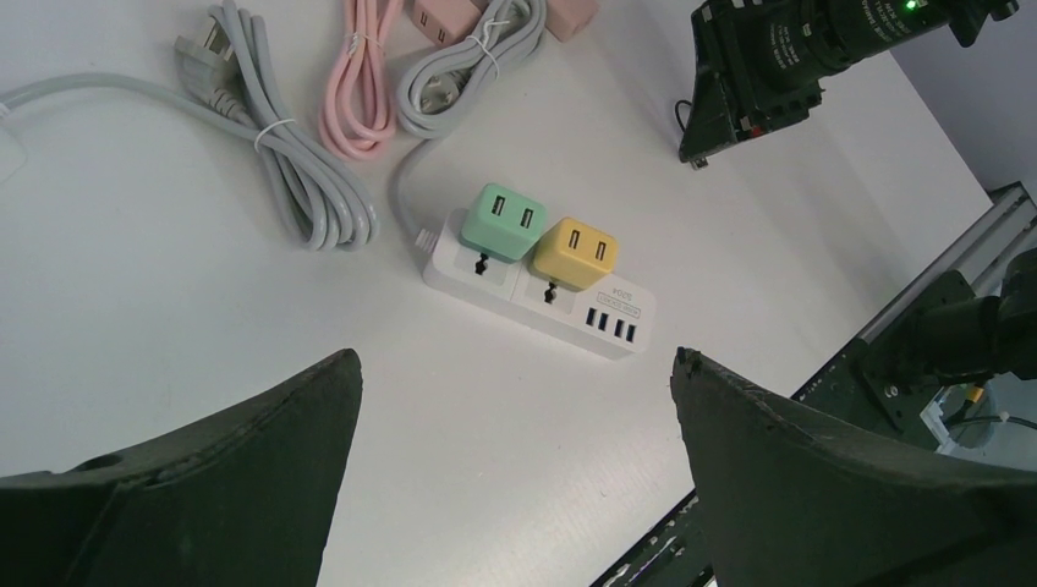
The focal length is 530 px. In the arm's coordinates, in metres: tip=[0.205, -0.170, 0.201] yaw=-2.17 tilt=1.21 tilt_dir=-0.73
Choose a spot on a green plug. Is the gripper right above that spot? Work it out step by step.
Green plug: pixel (505, 220)
Going straight down, the gripper lands at: (413, 413)
Offset right in the image ≈ 0.035 m
Offset up in the image ≈ 0.101 m
Image right, in the arm's axes = (cos(yaw), sin(yaw)) = (cos(-2.17), sin(-2.17)) = (-0.564, -0.826)
Image up, in the arm's axes = (-sin(yaw), cos(yaw)) = (0.826, -0.564)
Move = offset right × image right + offset up × image up = 0.035 × (-0.564, -0.826) + 0.101 × (0.826, -0.564) = (0.064, -0.086) m
Goal = tip + move = (0.205, -0.170) + (0.064, -0.086) = (0.269, -0.256) m
Distance to move = √(0.064² + (-0.086)²) = 0.107 m
Lined up (within 0.02 m)? 0.107 ≥ 0.02, so no
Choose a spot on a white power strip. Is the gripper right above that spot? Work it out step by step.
White power strip: pixel (599, 318)
Going straight down, the gripper lands at: (413, 413)
Offset right in the image ≈ 0.116 m
Offset up in the image ≈ 0.064 m
Image right, in the arm's axes = (cos(yaw), sin(yaw)) = (cos(-2.17), sin(-2.17)) = (-0.564, -0.826)
Image up, in the arm's axes = (-sin(yaw), cos(yaw)) = (0.826, -0.564)
Move = offset right × image right + offset up × image up = 0.116 × (-0.564, -0.826) + 0.064 × (0.826, -0.564) = (-0.013, -0.132) m
Goal = tip + move = (0.205, -0.170) + (-0.013, -0.132) = (0.192, -0.302) m
Distance to move = √((-0.013)² + (-0.132)²) = 0.133 m
Lined up (within 0.02 m)? 0.133 ≥ 0.02, so no
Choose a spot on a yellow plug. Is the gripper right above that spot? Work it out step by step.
Yellow plug: pixel (574, 257)
Going straight down, the gripper lands at: (413, 413)
Offset right in the image ≈ 0.077 m
Offset up in the image ≈ 0.085 m
Image right, in the arm's axes = (cos(yaw), sin(yaw)) = (cos(-2.17), sin(-2.17)) = (-0.564, -0.826)
Image up, in the arm's axes = (-sin(yaw), cos(yaw)) = (0.826, -0.564)
Move = offset right × image right + offset up × image up = 0.077 × (-0.564, -0.826) + 0.085 × (0.826, -0.564) = (0.027, -0.112) m
Goal = tip + move = (0.205, -0.170) + (0.027, -0.112) = (0.232, -0.282) m
Distance to move = √(0.027² + (-0.112)²) = 0.115 m
Lined up (within 0.02 m)? 0.115 ≥ 0.02, so no
